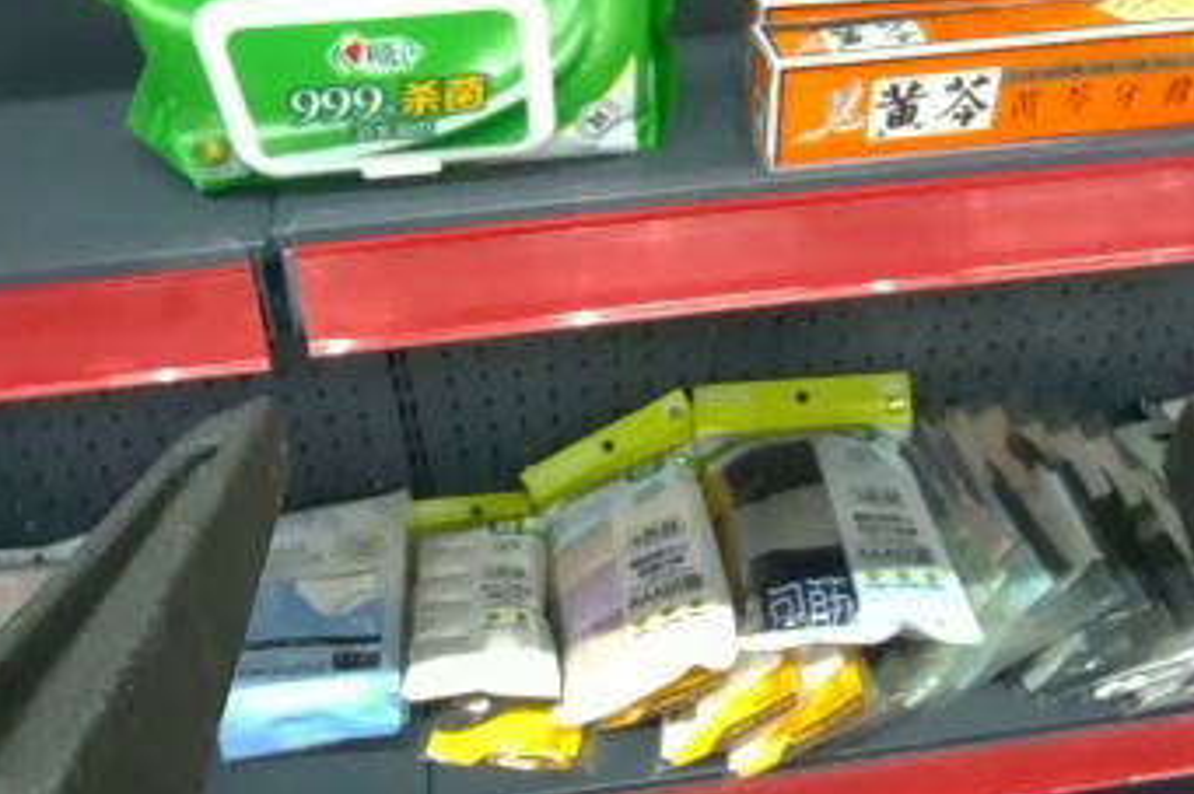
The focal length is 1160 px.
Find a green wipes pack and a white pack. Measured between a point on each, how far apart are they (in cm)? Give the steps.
Green wipes pack: pixel (400, 8), depth ≈ 37.8 cm
White pack: pixel (484, 652), depth ≈ 73.9 cm
Offset across the image ≈ 26.4 cm
Depth offset = 73.9 - 37.8 = 36.1 cm
Total distance = √(offset across the image² + depth offset²) = √(26.4² + 36.1²) = 44.7 cm
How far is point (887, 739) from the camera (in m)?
0.716
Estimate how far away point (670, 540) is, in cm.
75.6
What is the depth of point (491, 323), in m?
0.427
